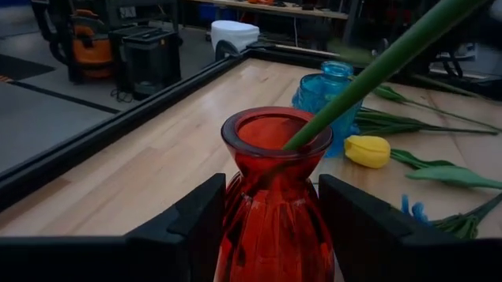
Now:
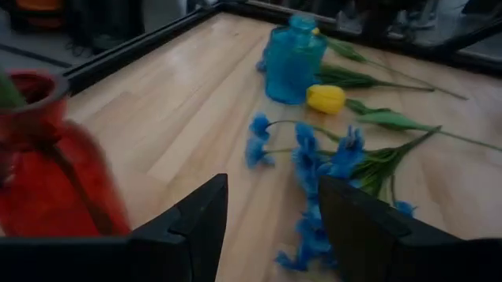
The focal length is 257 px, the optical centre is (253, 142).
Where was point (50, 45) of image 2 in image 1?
[99, 92]
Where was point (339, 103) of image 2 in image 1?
[384, 155]
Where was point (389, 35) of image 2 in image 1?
[431, 72]
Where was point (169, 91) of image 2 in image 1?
[194, 144]
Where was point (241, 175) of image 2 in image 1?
hidden
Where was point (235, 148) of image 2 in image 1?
hidden
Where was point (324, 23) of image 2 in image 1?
[356, 64]
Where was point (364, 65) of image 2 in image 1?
[407, 106]
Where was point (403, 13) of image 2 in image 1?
[446, 48]
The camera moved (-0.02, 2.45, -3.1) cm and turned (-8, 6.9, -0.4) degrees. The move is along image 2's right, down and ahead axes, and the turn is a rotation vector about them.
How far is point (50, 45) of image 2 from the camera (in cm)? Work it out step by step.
In image 1: (99, 92)
Lens distortion: small
Corrected for the turn = (99, 92) rotated by (8, -6.9, 0.4) degrees = (46, 46)
Shift in x = 46 − 50 = -4 px, too small to triangulate
Estimated depth ≈ 205.8 cm
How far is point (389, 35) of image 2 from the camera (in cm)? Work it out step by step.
In image 1: (431, 72)
Lens distortion: small
Corrected for the turn = (431, 72) rotated by (8, -6.9, 0.4) degrees = (396, 40)
Shift in x = 396 − 389 = 7 px, too small to triangulate
Estimated depth ≈ 57.8 cm
